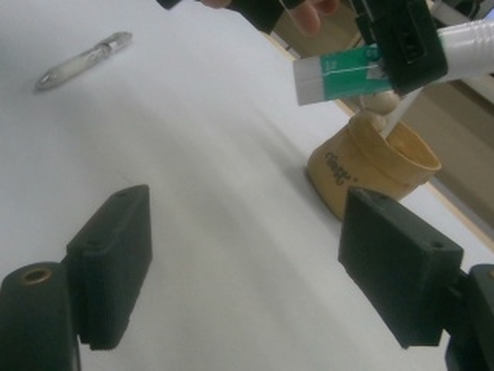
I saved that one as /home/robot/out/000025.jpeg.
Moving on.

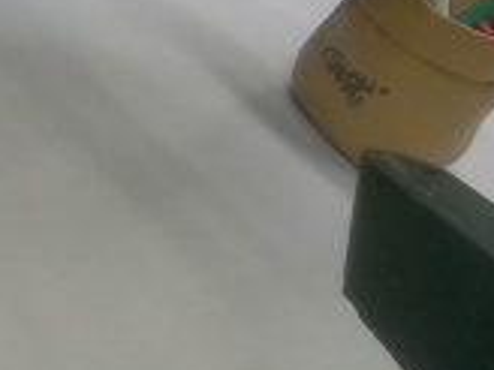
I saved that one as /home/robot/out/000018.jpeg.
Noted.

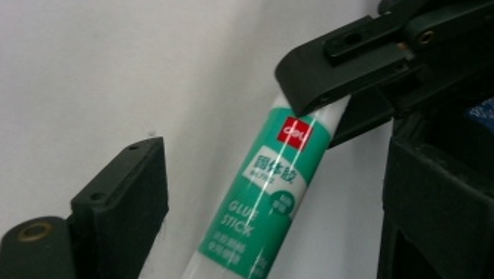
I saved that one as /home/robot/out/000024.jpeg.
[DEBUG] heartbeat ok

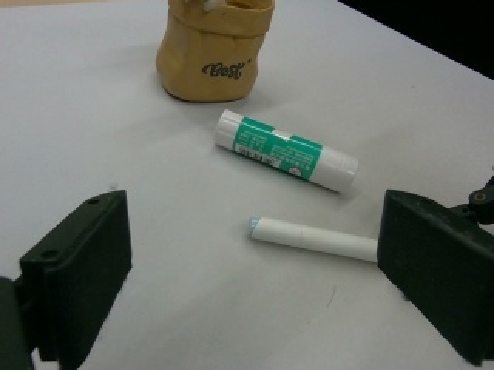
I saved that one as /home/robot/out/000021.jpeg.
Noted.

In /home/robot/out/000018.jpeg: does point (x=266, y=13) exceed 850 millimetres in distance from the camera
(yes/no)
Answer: No
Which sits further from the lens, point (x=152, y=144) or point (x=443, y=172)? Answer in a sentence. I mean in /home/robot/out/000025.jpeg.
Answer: Of point (x=443, y=172) and point (x=152, y=144), the more remote from the camera is point (x=443, y=172).
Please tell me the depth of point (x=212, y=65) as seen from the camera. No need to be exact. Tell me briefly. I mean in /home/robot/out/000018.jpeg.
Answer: Point (x=212, y=65) appears at a camera distance of 325 millimetres.
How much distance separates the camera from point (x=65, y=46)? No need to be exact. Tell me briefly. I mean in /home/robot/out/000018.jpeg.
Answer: Point (x=65, y=46) sits 285 millimetres from the camera.
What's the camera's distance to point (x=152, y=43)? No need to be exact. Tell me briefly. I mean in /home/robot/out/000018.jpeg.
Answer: Point (x=152, y=43) is at a depth of 316 millimetres.
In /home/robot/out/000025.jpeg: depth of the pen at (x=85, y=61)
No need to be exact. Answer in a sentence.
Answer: The estimated depth of the pen at (x=85, y=61) from the camera is 265 millimetres.
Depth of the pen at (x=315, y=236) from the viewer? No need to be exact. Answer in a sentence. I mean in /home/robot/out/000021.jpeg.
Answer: Relative to the camera, the pen at (x=315, y=236) sits at a depth of 193 millimetres.
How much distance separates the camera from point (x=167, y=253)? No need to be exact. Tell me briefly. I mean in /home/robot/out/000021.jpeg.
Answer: The photo places point (x=167, y=253) at a depth of 172 millimetres.
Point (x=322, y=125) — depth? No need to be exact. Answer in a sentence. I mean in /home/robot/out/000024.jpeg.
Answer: The distance between the camera and point (x=322, y=125) comes out to 112 millimetres.
